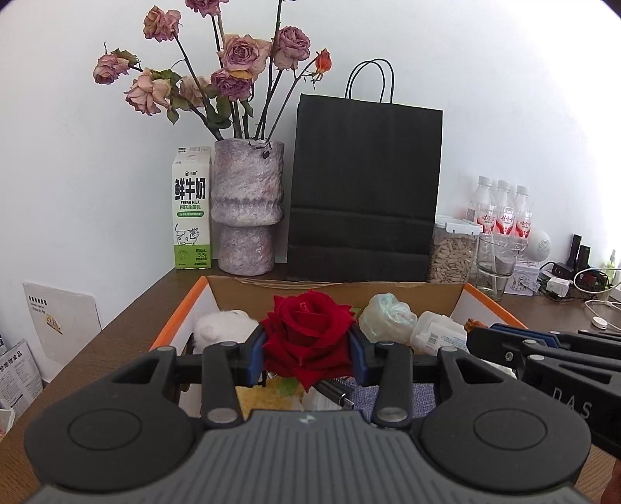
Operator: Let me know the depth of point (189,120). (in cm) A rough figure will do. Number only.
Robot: 54
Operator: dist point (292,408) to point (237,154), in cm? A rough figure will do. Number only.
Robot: 40
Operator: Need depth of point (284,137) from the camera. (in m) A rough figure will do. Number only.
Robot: 0.54
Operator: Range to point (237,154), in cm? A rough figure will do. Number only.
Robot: 45
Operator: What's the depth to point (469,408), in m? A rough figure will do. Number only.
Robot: 0.06
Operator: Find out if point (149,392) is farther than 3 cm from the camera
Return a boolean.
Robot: True
